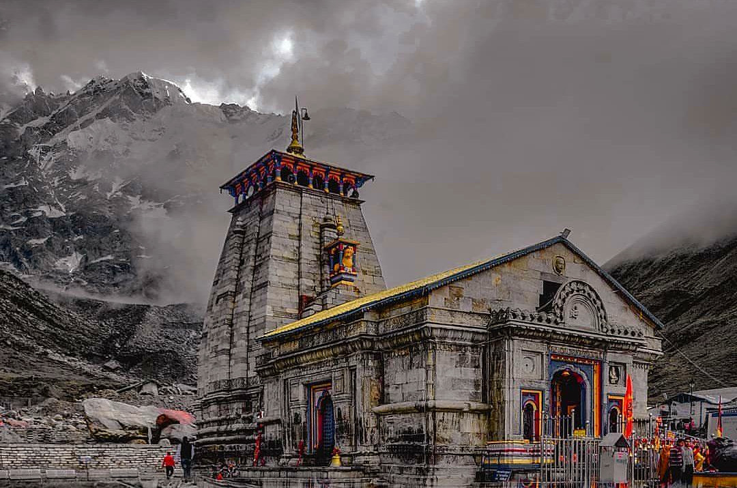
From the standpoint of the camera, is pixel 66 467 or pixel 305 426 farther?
pixel 66 467

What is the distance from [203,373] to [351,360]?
14.1 metres

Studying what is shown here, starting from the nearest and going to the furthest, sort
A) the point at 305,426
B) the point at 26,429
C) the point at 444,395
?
the point at 444,395, the point at 305,426, the point at 26,429

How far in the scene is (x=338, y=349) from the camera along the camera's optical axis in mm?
25516

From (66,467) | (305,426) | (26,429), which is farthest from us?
(26,429)

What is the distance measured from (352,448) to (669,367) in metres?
47.2

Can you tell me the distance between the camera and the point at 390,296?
24297mm

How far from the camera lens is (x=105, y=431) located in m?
37.6

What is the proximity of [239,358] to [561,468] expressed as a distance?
56.6 feet

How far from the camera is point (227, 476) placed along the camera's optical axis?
95.7 ft

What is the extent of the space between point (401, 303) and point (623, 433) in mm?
7838

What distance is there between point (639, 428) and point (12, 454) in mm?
24459

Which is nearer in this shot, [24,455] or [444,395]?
[444,395]

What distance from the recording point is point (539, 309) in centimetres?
2416

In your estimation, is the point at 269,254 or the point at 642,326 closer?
the point at 642,326

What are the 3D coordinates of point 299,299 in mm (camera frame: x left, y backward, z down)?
(3024, -34906, 2437)

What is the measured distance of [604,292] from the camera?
2641 centimetres

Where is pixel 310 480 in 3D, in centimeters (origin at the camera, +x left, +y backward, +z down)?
(170, -2336, 699)

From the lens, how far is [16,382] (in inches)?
2532

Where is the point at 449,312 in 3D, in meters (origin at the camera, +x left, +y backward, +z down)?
(-2.35, -23.02, 2.00)

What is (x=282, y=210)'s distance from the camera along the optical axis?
36.4m

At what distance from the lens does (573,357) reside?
79.0 feet

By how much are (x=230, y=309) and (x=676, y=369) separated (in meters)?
42.1
